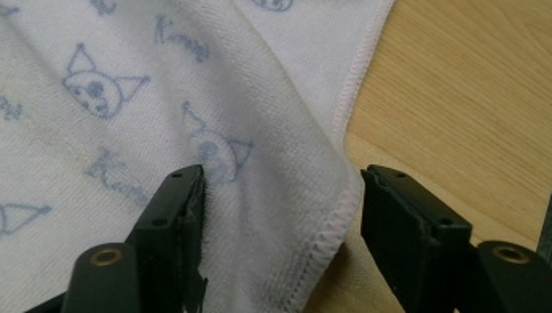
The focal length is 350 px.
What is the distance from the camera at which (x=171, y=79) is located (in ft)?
0.352

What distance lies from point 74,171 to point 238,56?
0.181 ft

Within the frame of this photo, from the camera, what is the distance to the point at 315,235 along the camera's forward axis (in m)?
0.082

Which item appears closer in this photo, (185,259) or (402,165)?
(185,259)

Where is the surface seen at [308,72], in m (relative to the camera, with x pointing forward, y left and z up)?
(0.129, -0.012, 0.031)

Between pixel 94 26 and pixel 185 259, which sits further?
pixel 94 26

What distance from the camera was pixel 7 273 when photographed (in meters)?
0.081

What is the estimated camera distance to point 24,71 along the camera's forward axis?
97 mm

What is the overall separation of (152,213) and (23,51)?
72 millimetres

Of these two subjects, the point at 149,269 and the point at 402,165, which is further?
the point at 402,165

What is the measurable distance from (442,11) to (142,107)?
5.77 inches

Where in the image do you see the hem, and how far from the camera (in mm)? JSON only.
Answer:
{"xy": [340, 208], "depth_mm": 84}

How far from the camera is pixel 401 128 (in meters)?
0.141

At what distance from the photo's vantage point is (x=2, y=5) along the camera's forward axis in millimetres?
105

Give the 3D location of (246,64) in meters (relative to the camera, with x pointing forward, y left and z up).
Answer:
(0.095, 0.008, 0.025)

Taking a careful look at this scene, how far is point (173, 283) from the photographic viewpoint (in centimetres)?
6.7

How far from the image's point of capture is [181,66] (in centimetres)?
10.7

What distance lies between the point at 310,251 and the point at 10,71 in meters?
0.098
